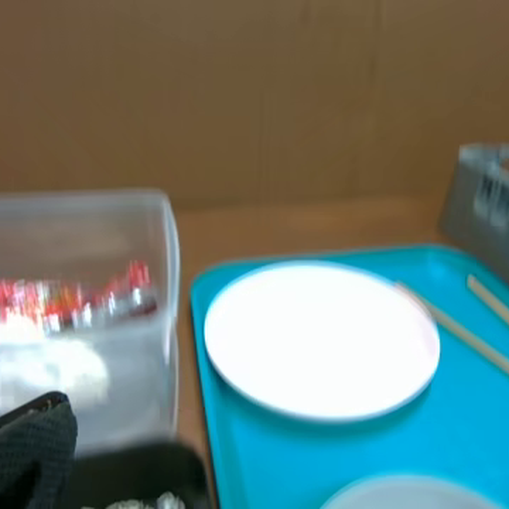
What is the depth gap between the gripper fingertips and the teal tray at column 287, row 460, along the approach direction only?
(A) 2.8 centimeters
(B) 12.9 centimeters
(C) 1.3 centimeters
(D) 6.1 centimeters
(B) 12.9 centimeters
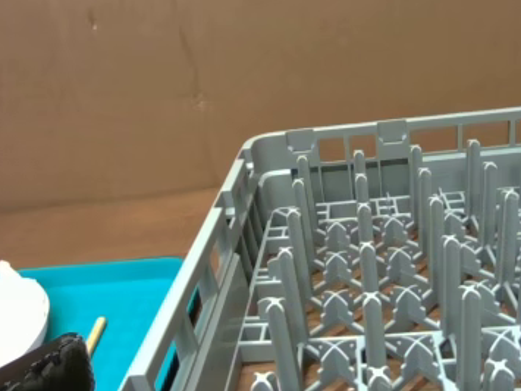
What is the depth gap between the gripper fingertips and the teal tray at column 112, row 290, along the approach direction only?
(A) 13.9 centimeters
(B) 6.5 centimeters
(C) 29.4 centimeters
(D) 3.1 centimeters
(C) 29.4 centimeters
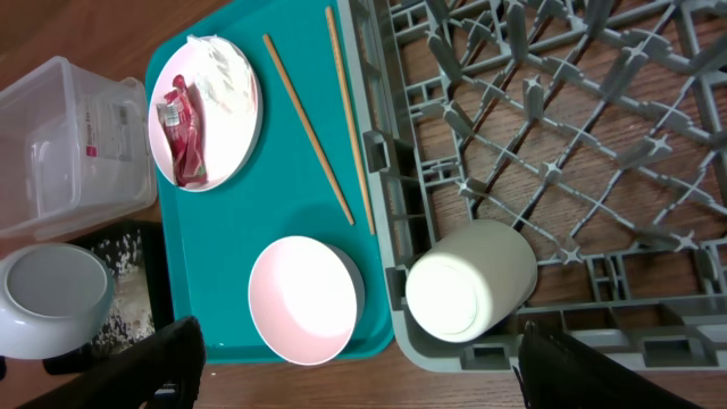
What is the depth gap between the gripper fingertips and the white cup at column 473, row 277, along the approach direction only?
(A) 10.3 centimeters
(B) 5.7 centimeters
(A) 10.3 centimeters
